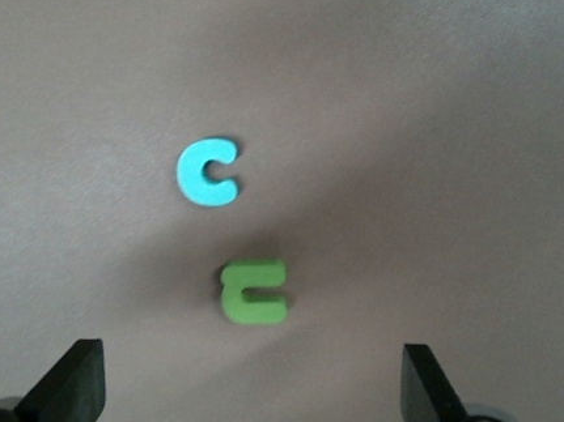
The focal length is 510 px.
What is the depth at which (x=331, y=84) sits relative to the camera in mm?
187

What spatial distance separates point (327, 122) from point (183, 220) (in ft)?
0.218

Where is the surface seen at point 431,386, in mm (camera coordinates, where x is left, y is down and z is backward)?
(-36, 43, -126)

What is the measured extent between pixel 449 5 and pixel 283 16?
6.2cm

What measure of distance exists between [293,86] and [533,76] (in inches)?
3.60

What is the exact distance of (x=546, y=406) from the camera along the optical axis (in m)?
0.214

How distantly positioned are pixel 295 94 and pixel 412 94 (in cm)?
4.4

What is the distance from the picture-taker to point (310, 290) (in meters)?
0.202

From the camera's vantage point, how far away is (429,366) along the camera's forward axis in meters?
0.135

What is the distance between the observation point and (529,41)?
0.609ft

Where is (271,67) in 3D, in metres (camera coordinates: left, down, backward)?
(0.004, -0.054, -0.185)

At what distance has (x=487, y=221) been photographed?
198mm

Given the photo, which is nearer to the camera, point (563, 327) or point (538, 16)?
point (538, 16)

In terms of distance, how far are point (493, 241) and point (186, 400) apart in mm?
138

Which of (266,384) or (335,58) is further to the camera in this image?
(266,384)

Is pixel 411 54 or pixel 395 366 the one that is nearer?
pixel 411 54

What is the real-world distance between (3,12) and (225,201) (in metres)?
0.106

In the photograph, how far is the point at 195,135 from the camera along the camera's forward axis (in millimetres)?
189

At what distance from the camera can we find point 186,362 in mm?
206

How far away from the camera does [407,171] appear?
19.4cm

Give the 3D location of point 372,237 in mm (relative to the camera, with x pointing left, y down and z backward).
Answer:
(-35, 10, -198)
